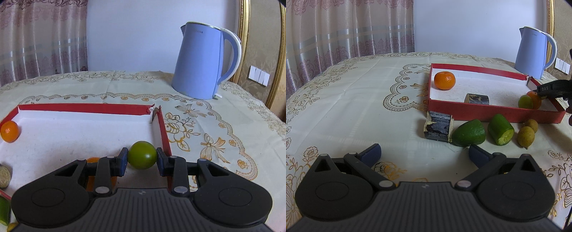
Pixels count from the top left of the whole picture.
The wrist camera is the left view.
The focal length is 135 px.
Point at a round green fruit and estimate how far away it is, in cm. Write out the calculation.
Location: (142, 155)
Endpoints: (142, 140), (142, 169)
Size in the image = 169 − 140 = 29 px
Real size ≈ 2.9 cm
Depth = focal length × real size ÷ size in the image = 135 × 2.9 ÷ 29 = 13.5 cm
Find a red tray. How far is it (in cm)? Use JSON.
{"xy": [85, 108], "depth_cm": 22.4}
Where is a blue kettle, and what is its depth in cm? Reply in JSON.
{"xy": [203, 62], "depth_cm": 32.1}
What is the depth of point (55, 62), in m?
0.84
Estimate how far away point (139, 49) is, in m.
0.93
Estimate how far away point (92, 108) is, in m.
0.23
